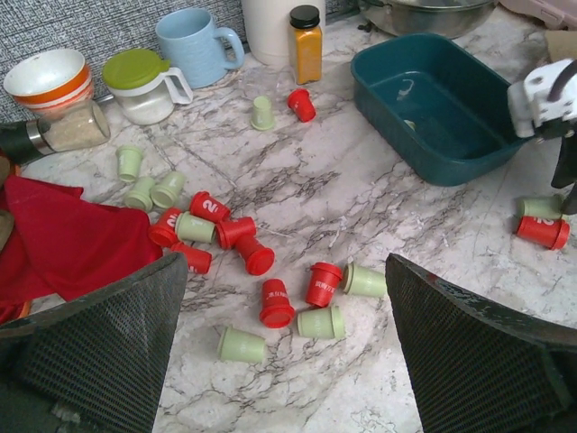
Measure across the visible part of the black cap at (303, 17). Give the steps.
Physical span ≈ 4.1 cm
Edges: (290, 17), (319, 17)
Apparent span = 319 - 290 = 29 px
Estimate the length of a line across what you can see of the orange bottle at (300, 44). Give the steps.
Physical span ≈ 4.7 cm
Edges: (289, 44), (321, 44)
Apparent span = 321 - 289 = 32 px
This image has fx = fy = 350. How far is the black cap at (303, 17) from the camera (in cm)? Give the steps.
Distance = focal length × physical span / apparent span = 350 × 4.1 / 29 = 49.5 cm
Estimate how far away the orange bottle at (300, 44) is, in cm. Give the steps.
Distance = focal length × physical span / apparent span = 350 × 4.7 / 32 = 51.4 cm
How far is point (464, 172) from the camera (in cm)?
41.0
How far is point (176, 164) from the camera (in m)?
0.500
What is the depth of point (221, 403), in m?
0.335
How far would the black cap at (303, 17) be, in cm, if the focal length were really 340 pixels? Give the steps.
Distance = focal length × physical span / apparent span = 340 × 4.1 / 29 = 48.1 cm
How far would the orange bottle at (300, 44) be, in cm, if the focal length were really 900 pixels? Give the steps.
Distance = focal length × physical span / apparent span = 900 × 4.7 / 32 = 132.2 cm
